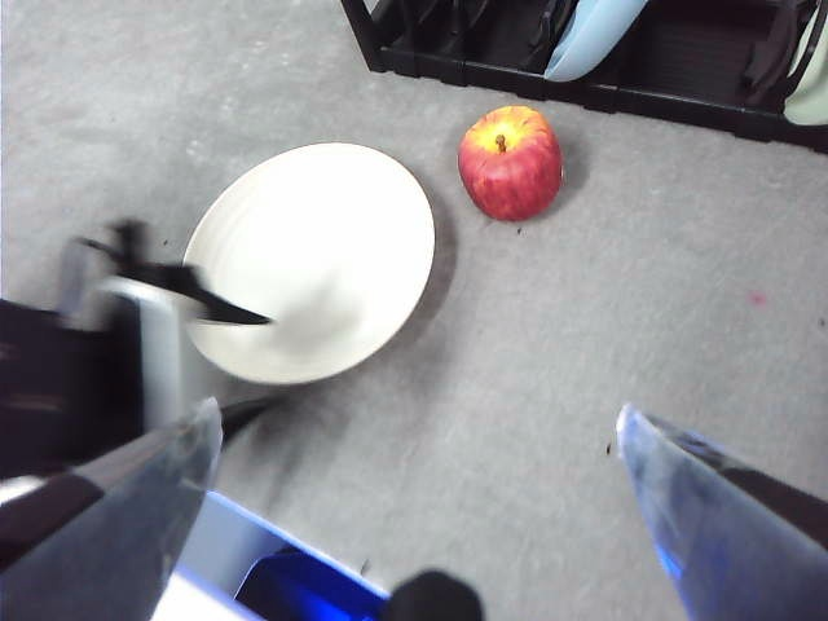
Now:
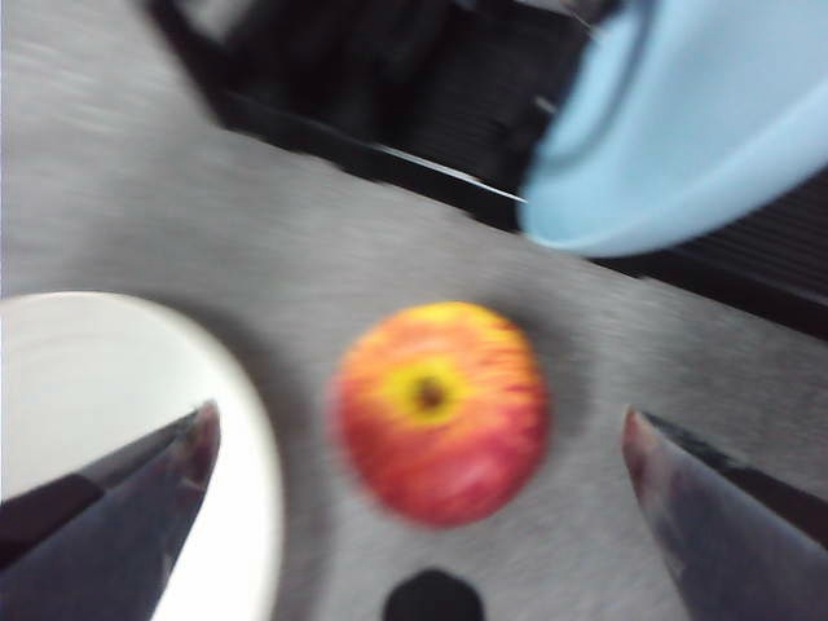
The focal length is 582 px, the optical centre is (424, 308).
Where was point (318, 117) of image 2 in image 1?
[430, 52]
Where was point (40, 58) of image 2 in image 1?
[261, 48]
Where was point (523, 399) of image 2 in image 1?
[544, 134]
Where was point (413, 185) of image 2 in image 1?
[484, 84]
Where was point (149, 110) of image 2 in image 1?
[330, 68]
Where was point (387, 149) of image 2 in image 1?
[468, 63]
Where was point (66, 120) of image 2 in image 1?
[283, 78]
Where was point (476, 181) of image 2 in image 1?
[519, 71]
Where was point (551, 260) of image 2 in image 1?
[563, 111]
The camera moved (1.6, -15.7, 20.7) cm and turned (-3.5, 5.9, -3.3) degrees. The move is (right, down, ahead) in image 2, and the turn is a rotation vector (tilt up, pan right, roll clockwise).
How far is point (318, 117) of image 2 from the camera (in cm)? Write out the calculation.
Same point in image 1: (430, 52)
Lens distortion: small
Corrected for the turn = (430, 52) rotated by (3.5, -5.9, 3.3) degrees = (386, 7)
Disparity in y = 7 - 117 = -110 px
Pixels from centre = 7 - 308 = -301 px
Depth = (focal length · move down - pixels from centre · move ahead) / disparity = (582 · (-15.7) - (-301) · 20.7) / (-110) = (-9137.4 - (-6230.7)) / (-110) = -2906.7 / (-110) = 26.4 cm
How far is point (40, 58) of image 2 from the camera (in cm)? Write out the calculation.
Same point in image 1: (261, 48)
Lens distortion: small
Corrected for the turn = (261, 48) rotated by (3.5, -5.9, 3.3) degrees = (206, -17)
Disparity in x = 206 - 40 = 166 px
Pixels from centre = 206 - 424 = -218 px
Depth = (focal length · move right - pixels from centre · move ahead) / disparity = (582 · 1.6 - (-218) · 20.7) / 166 = (931.2 - (-4512.6)) / 166 = 5443.8 / 166 = 32.8 cm
